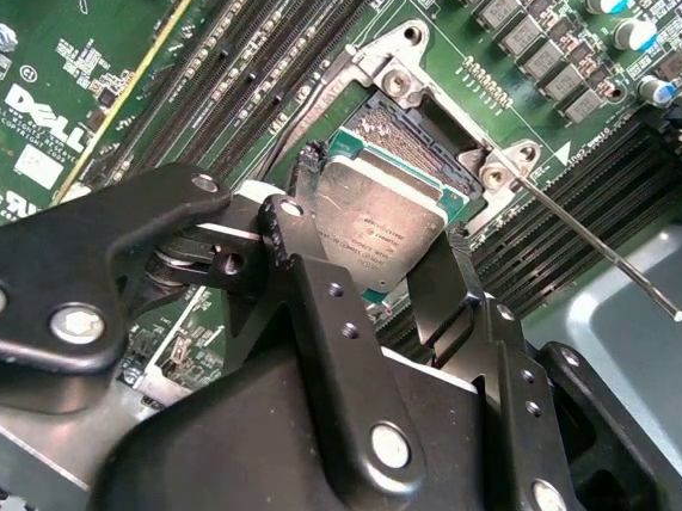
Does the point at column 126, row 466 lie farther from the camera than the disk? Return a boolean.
Not in the image

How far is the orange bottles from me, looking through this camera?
Not visible

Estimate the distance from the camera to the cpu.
13.7 cm

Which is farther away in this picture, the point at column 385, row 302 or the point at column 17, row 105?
The point at column 385, row 302

